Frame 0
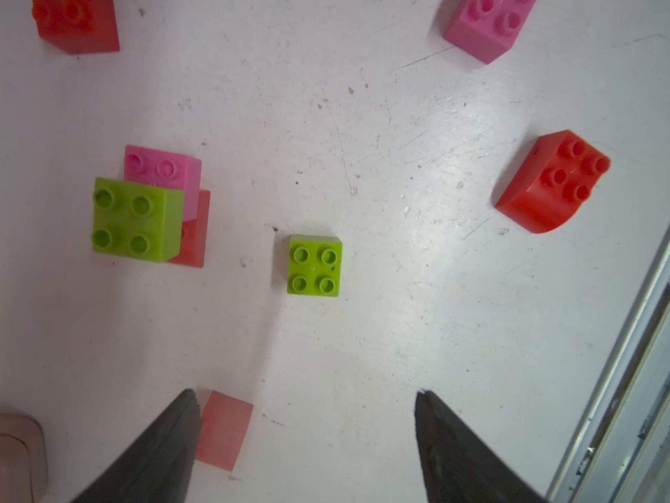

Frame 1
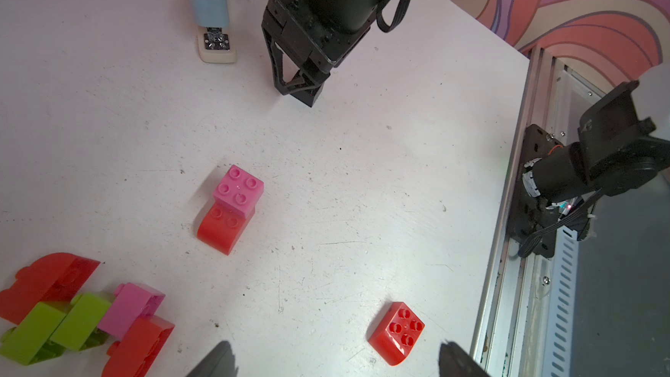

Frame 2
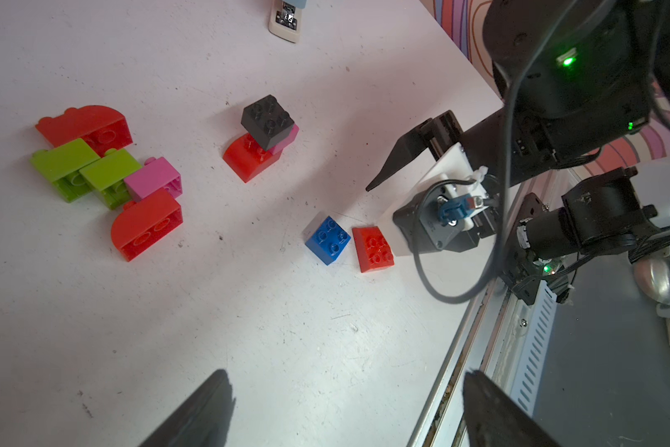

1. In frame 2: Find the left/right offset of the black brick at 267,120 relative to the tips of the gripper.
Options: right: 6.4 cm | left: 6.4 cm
left: 6.4 cm
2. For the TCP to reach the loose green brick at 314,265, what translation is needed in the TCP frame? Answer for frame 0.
Right: 0.7 cm / up: 0.4 cm / forward: 8.2 cm
